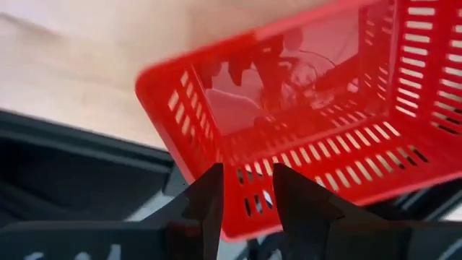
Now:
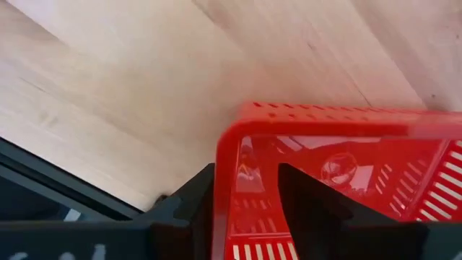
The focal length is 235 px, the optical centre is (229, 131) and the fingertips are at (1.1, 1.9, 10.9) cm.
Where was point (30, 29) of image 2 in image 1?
[35, 36]
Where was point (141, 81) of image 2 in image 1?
[131, 47]
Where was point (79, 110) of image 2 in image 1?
[96, 84]
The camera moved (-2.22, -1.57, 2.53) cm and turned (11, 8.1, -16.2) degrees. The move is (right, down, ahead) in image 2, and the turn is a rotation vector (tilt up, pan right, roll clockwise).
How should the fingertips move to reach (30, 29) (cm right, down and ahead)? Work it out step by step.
In image 1: (35, 36)
Lens distortion: small
Without the rotation = (35, 36) rotated by (-11, -8.1, 16.2) degrees = (23, 21)
Shift in y = 21 - 29 = -8 px, too small to triangulate
Depth by eye ~ 9.0 cm
Right of the camera = (x - centre x) * depth / focal length = (30 - 229) * 9.0 / 235 = -7.6 cm
Down from the camera = (y - centre y) * depth / focal length = (29 - 131) * 9.0 / 235 = -3.9 cm
From the fingertips = (right, down, depth) - fingertips = (-7.6, -3.9, 9.0) - (1.1, 1.9, 10.9) = (-8.7, -5.8, -1.9) cm
Would closing now pinch that exact spot? no
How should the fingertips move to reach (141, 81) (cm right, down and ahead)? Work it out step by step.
In image 1: (131, 47)
Lens distortion: small
Without the rotation = (131, 47) rotated by (-11, -8.1, 16.2) degrees = (119, 63)
Shift in x = 119 - 141 = -22 px
Pixels from centre = 119 - 229 = -110 px
Depth = (focal length * move right - pixels from centre * move ahead) / shift = (235 * (-2.22) - (-110) * 2.53) / (-22) = (-521.7 - (-278.3)) / (-22) = -243.4 / (-22) = 11.1 cm
Right of the camera = (x - centre x) * depth / focal length = (141 - 229) * 11.1 / 235 = -4.2 cm
Down from the camera = (y - centre y) * depth / focal length = (81 - 131) * 11.1 / 235 = -2.4 cm
From the fingertips = (right, down, depth) - fingertips = (-4.2, -2.4, 11.1) - (1.1, 1.9, 10.9) = (-5.3, -4.3, 0.2) cm
Would closing now pinch that exact spot? no
